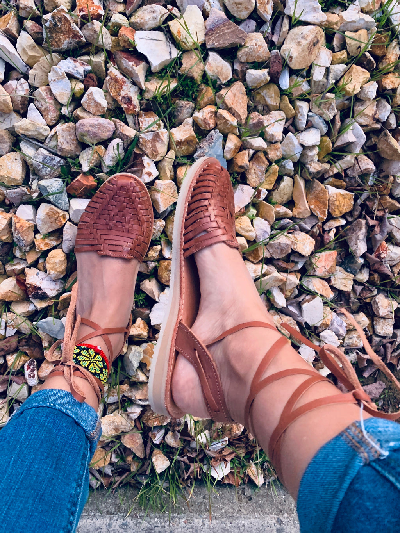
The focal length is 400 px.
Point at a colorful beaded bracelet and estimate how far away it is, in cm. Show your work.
Pixel: (92, 360)
Endpoints: (76, 344), (108, 376)
Span in the image = sqrt((108 - 76)**2 + (376 - 344)**2) = 45 px
Actual span ~ 4.0 cm
Distance from the camera = focal length * actual span / span in the image = 400 * 4.0 / 45 = 35.6 cm
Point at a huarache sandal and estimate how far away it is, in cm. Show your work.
Pixel: (109, 238)
Endpoints: (74, 396), (128, 174)
Span in the image = sqrt((128 - 74)**2 + (396 - 174)**2) = 228 px
Actual span ~ 22.5 cm
Distance from the camera = focal length * actual span / span in the image = 400 * 22.5 / 228 = 39.5 cm
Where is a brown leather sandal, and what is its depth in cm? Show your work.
Pixel: (185, 296)
Endpoints: (176, 417), (208, 157)
Span in the image = sqrt((208 - 176)**2 + (417 - 157)**2) = 262 px
Actual span ~ 25.3 cm
Distance from the camera = focal length * actual span / span in the image = 400 * 25.3 / 262 = 38.6 cm
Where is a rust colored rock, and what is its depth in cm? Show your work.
Pixel: (123, 91)
Endpoints: (109, 70), (137, 113)
Span in the image = sqrt((137 - 109)**2 + (113 - 70)**2) = 51 px
Actual span ~ 4.9 cm
Distance from the camera = focal length * actual span / span in the image = 400 * 4.9 / 51 = 38.4 cm
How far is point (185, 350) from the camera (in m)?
0.340
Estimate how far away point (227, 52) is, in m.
0.388
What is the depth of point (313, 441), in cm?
23.4
